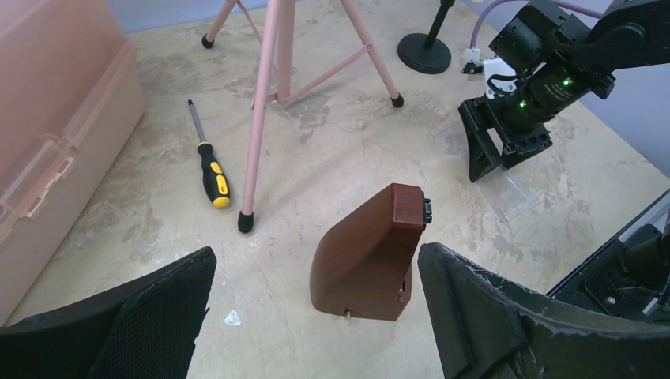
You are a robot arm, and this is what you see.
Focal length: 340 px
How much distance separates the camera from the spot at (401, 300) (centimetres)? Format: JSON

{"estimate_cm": 35.2}

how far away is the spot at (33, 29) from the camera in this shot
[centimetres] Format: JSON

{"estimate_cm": 28.9}

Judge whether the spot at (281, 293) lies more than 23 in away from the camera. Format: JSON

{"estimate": false}

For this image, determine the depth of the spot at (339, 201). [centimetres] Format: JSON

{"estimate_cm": 47.7}

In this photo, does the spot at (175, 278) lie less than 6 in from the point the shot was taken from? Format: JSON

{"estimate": true}

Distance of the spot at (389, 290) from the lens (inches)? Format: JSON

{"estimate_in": 13.1}

